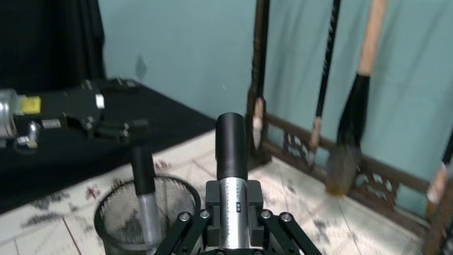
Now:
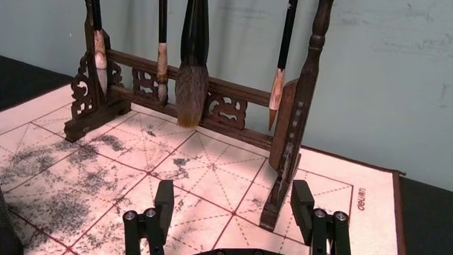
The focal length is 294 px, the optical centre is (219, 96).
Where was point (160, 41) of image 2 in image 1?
[316, 116]
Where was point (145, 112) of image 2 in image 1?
[284, 166]
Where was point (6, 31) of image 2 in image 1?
[174, 79]
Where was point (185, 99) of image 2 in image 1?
[337, 172]
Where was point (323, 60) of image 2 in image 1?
out of view
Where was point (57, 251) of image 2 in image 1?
out of view
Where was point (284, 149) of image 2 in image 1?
[444, 245]
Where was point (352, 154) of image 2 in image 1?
out of view
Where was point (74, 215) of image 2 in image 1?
hidden
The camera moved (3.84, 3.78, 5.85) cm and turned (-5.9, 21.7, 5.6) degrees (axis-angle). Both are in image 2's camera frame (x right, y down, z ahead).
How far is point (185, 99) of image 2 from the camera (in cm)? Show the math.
Same point in image 1: (337, 172)
Lens distortion: small
With the camera's turn undone = (337, 172) rotated by (5.9, -21.7, -5.6) degrees = (224, 130)
Disparity in x = 224 - 185 = 39 px
Pixels from centre = 224 - 219 = 5 px
Depth = (focal length * move right - pixels from centre * move ahead) / disparity = (294 * 3.84 - 5 * 5.85) / 39 = (1128.96 - 29.25) / 39 = 1099.71 / 39 = 28.2 cm
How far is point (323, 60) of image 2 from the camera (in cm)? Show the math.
Same point in image 1: out of view, so can't triangulate
Depth: about 34.7 cm
